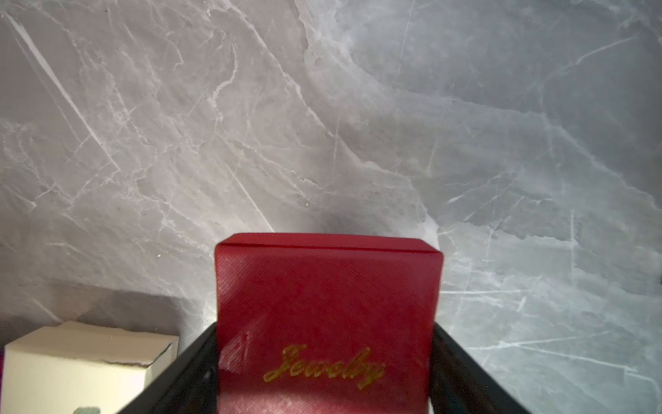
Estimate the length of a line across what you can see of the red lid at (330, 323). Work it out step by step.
Physical size ≈ 8.0 cm
Edges: (217, 323), (434, 323)
Size in pixels = 434 - 217 = 217 px
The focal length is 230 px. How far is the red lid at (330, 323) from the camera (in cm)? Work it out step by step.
Depth = focal length * physical size / size in pixels = 230 * 8.0 / 217 = 8.5 cm
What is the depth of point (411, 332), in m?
0.084
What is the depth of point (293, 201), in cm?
16.8
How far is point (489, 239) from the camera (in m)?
0.166
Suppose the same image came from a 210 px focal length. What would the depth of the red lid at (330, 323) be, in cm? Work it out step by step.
Depth = focal length * physical size / size in pixels = 210 * 8.0 / 217 = 7.7 cm
